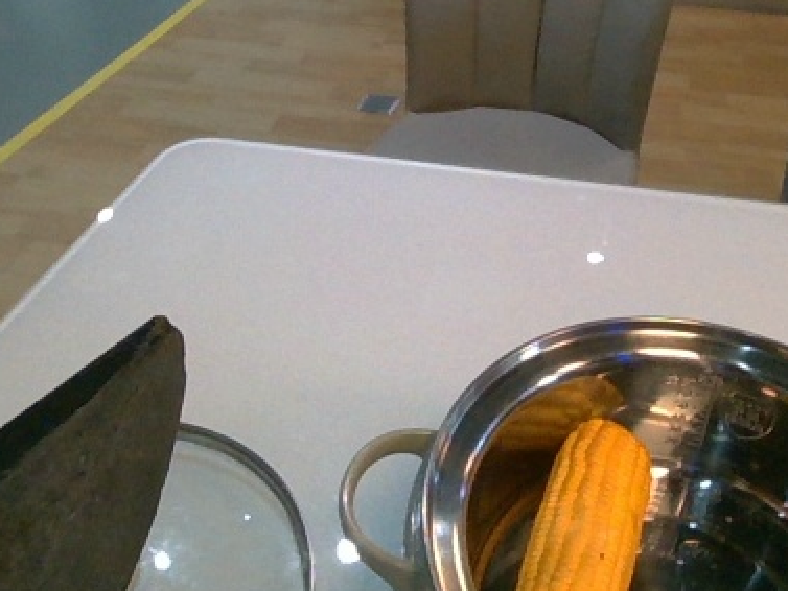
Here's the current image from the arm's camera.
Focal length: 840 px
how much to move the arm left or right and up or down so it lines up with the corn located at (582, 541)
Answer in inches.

1.9 in right, 9.6 in down

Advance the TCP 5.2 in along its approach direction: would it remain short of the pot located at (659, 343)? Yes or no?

Yes

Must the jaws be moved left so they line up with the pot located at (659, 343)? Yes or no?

No

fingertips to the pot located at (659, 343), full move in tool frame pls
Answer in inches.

3.9 in right, 8.5 in down, 9.8 in forward

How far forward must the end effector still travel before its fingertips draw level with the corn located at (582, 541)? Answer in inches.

Approx. 6.0 in

